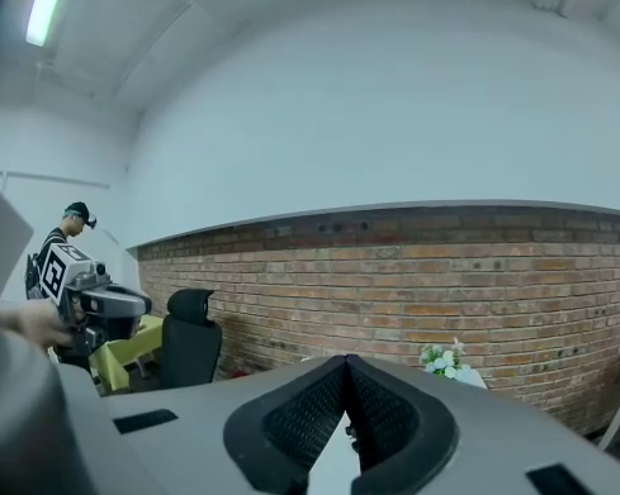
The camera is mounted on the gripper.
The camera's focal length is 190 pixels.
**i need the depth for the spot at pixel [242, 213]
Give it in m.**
0.888

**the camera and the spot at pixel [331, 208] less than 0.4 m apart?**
No

